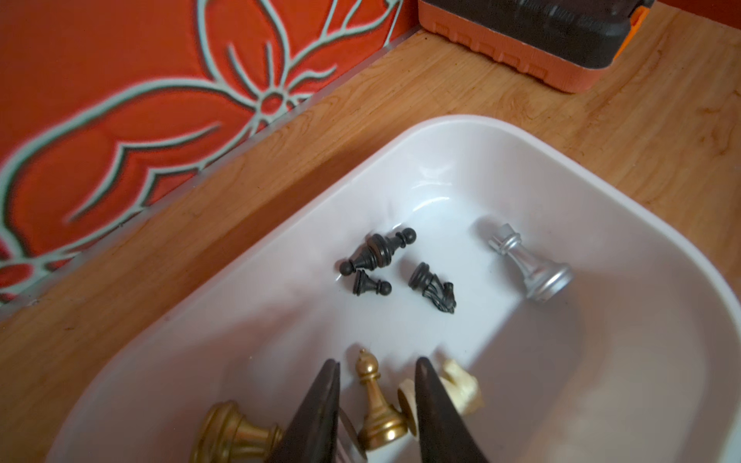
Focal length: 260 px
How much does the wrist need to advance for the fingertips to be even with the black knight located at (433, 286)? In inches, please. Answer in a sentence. The along-axis distance from the fingertips to the black knight located at (433, 286) works out to 2.5 inches.
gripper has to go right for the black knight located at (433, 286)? yes
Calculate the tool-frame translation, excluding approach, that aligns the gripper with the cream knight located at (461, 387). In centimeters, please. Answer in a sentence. In the gripper's own frame, pointing the fingers straight at the cream knight located at (461, 387) calls for a shift of 4.5 centimeters to the right and 4.5 centimeters down.
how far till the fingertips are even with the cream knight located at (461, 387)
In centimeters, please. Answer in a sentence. The remaining forward travel before the fingers are even with the cream knight located at (461, 387) is 2.3 centimeters.
